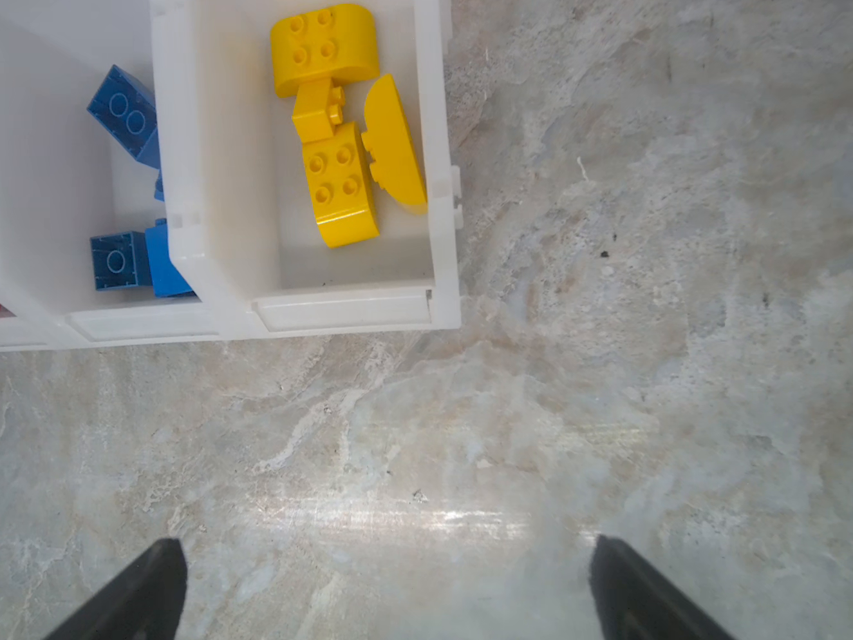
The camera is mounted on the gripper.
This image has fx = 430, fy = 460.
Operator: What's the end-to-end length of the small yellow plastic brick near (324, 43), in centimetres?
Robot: 6.0
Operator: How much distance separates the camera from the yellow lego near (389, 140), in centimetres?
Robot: 22.2
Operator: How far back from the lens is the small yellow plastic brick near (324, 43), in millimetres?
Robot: 235
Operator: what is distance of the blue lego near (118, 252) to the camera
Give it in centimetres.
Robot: 27.0
